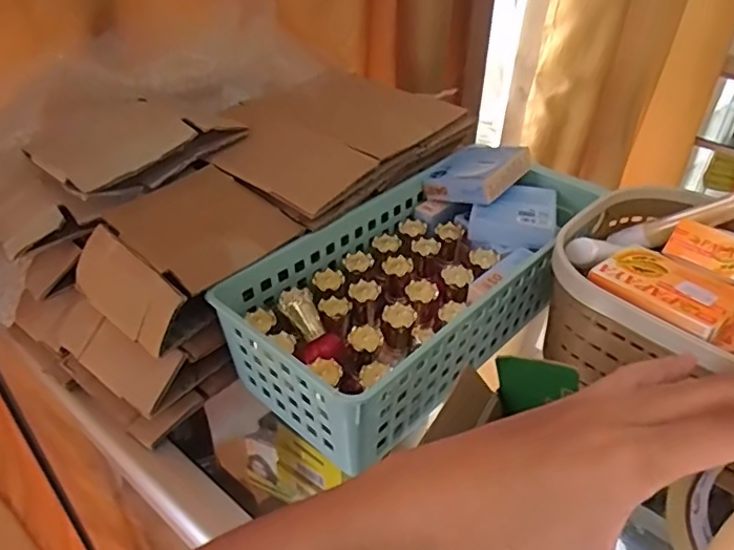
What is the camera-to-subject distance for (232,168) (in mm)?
451

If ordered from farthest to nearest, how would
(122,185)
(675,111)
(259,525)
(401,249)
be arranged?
(675,111)
(401,249)
(122,185)
(259,525)

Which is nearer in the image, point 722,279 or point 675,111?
point 722,279

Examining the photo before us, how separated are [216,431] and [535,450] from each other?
1.652 ft

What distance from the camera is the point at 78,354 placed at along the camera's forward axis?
0.41m

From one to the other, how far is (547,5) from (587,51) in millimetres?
98

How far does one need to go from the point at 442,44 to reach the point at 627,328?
456 millimetres

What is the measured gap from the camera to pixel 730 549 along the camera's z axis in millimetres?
212

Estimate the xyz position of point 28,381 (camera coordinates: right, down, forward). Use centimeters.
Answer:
(-38.9, 12.2, 68.0)

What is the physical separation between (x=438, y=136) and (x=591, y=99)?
2.099 ft

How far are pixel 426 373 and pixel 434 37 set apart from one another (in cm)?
46.1

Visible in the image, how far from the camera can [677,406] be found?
0.22 meters

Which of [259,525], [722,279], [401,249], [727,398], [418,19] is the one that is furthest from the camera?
[418,19]

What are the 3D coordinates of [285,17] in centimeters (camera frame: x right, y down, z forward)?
(-8.8, -27.8, 63.8)

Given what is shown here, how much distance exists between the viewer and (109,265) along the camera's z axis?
15.41 inches

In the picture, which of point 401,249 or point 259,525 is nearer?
point 259,525

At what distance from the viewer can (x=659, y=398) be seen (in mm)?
228

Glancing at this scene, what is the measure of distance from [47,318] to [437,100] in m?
0.41

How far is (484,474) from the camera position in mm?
229

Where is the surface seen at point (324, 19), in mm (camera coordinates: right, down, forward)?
(-47, -288, 668)

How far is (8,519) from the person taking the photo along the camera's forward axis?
0.66m

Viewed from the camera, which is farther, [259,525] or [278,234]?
[278,234]

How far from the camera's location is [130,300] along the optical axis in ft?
1.23
